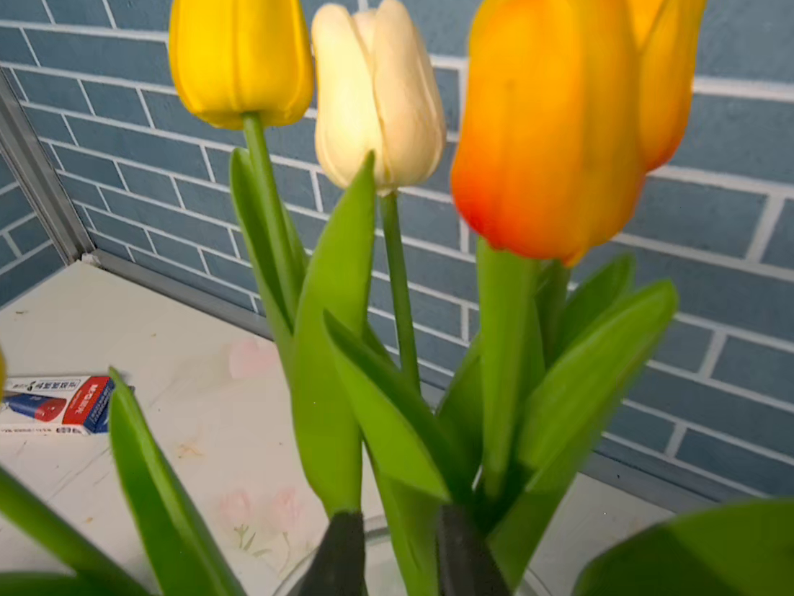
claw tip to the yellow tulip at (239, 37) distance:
10.0 centimeters.
